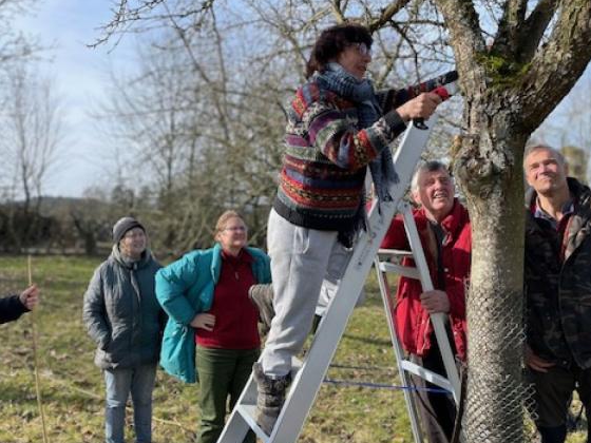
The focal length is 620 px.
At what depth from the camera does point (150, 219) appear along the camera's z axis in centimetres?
1598

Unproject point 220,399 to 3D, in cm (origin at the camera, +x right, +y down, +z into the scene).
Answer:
(-50, 117, 405)

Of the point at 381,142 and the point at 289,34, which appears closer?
the point at 381,142

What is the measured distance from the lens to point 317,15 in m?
5.22

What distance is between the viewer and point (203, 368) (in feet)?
13.5

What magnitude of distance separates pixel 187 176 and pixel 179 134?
123 cm

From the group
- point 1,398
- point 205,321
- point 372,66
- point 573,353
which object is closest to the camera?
point 573,353

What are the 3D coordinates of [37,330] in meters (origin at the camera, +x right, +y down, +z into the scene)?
(-3.79, 1.61, 8.90)

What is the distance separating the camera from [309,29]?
5.94 m

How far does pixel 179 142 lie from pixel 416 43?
8862 millimetres

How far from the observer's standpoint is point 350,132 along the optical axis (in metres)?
2.34

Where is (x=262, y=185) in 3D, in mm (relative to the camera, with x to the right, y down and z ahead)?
(-600, -653, 11143)

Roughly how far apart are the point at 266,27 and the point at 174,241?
7267 mm

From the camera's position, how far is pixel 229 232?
416 centimetres

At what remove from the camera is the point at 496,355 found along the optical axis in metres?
2.60

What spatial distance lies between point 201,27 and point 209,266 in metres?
2.14

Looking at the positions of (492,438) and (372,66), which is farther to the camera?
(372,66)

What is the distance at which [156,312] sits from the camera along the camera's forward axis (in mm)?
4679

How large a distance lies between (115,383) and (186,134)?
882 centimetres

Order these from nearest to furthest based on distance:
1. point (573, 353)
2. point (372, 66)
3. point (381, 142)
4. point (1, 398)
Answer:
point (381, 142) < point (573, 353) < point (1, 398) < point (372, 66)

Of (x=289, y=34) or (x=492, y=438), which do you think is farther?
(x=289, y=34)

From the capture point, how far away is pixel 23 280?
1512 cm

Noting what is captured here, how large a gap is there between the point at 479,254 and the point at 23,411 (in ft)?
14.8
